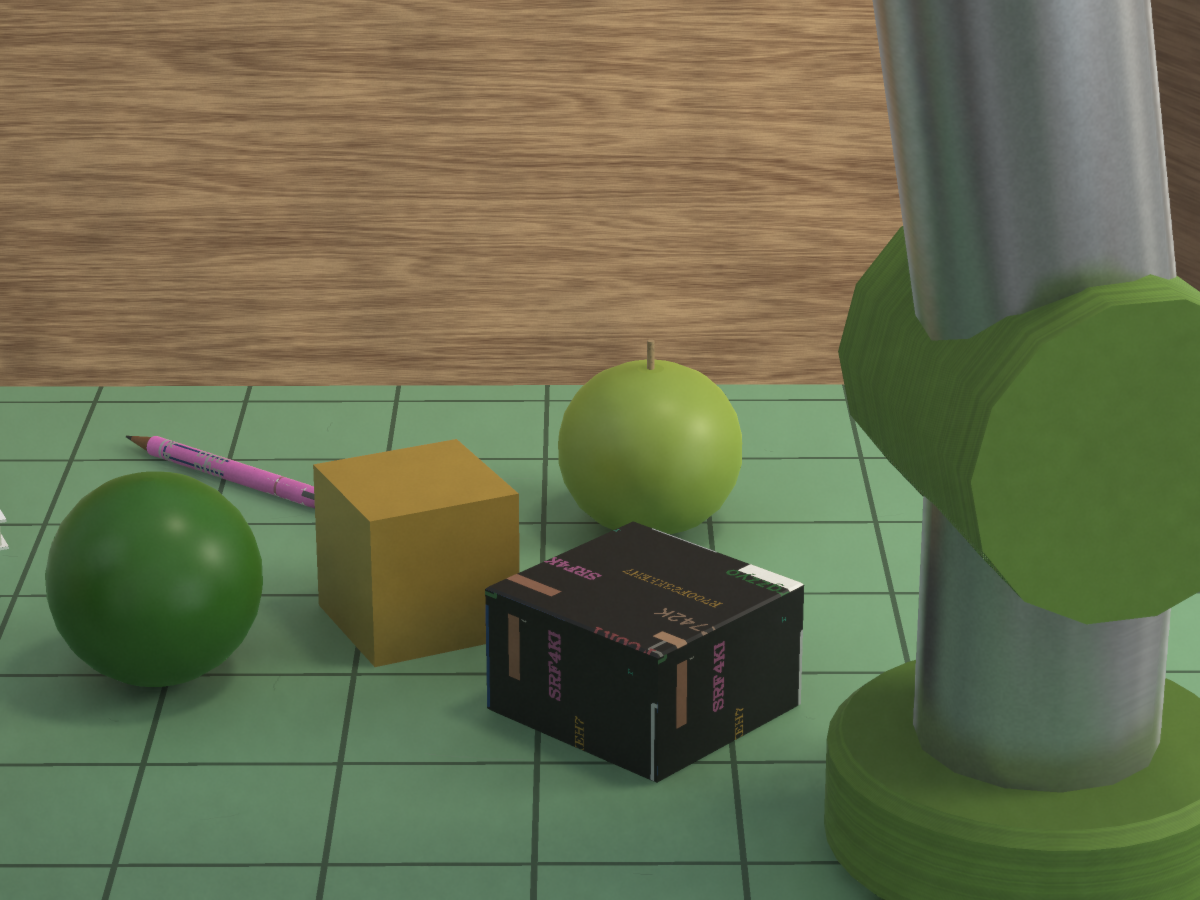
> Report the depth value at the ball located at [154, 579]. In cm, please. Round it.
88
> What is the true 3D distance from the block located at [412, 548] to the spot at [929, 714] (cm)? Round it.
20
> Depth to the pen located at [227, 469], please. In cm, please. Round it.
107
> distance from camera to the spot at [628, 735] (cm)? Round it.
87
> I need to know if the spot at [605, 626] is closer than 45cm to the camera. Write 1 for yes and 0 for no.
0
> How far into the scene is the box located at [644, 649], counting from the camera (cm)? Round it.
85
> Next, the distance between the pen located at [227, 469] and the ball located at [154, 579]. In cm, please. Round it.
19
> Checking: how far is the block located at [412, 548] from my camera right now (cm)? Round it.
92
